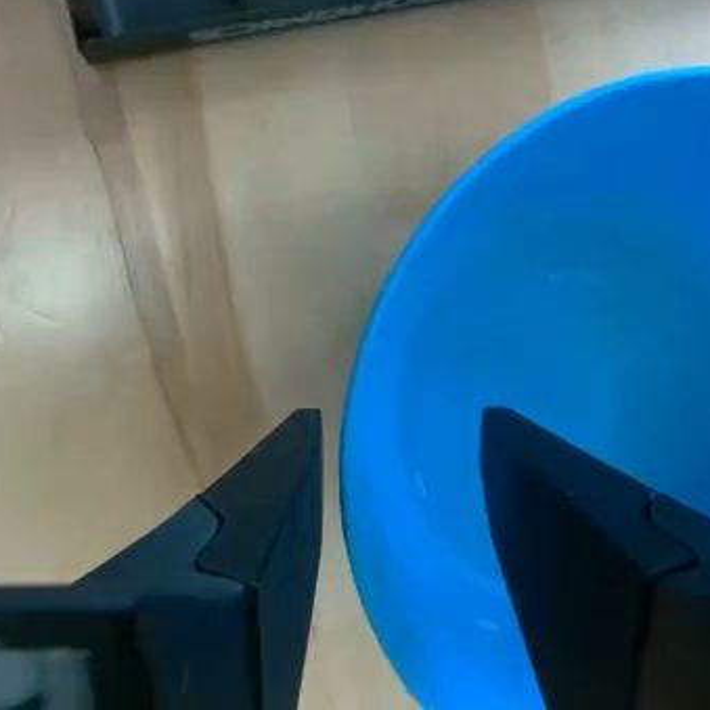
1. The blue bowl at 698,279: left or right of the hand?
The blue bowl at 698,279? right.
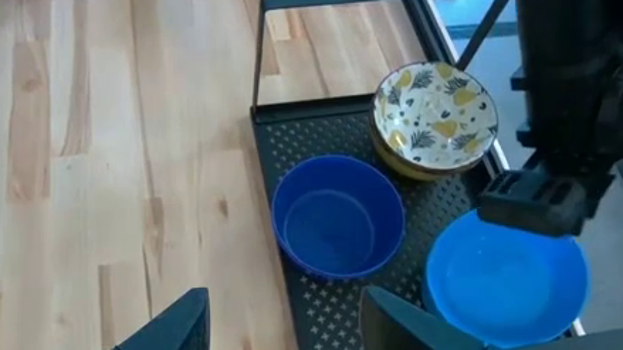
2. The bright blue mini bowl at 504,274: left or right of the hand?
The bright blue mini bowl at 504,274? right.
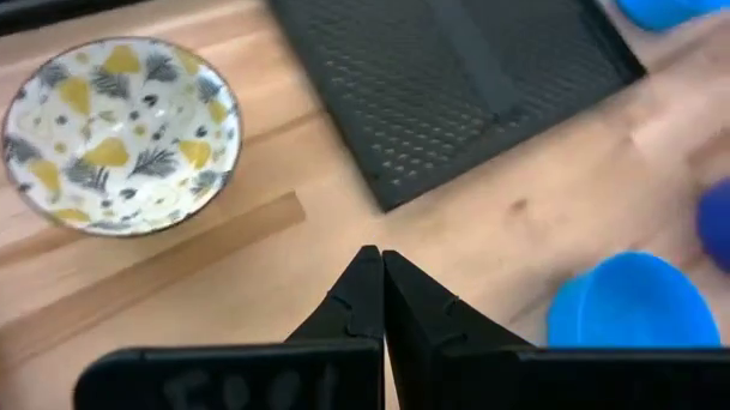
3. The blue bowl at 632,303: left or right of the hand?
The blue bowl at 632,303? right.
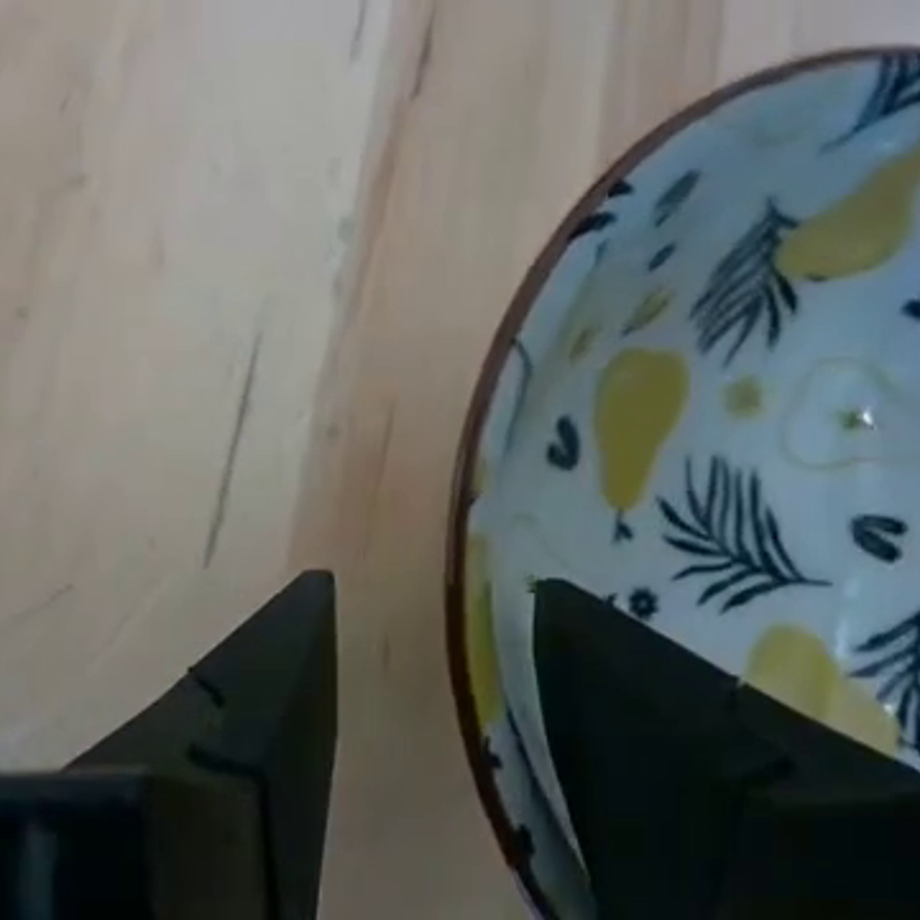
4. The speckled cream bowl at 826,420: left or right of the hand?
The speckled cream bowl at 826,420? right.
